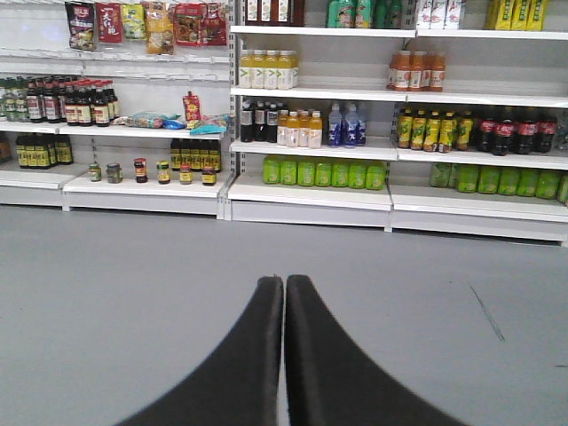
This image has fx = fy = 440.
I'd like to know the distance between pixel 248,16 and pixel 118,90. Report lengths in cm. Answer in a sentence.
A string stretched from pixel 248,16 to pixel 118,90 would measure 97.3 cm.
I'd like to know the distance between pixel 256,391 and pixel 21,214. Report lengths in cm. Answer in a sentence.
A string stretched from pixel 256,391 to pixel 21,214 would measure 275.3 cm.
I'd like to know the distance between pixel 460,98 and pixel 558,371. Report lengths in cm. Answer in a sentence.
A string stretched from pixel 460,98 to pixel 558,371 would measure 125.9 cm.
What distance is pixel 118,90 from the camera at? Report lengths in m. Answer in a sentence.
In this image, the depth of pixel 118,90 is roughly 2.612 m.
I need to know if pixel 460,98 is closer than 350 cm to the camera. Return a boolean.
true
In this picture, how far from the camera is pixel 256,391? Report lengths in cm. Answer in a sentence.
The distance between the lens and pixel 256,391 is 6.6 cm.
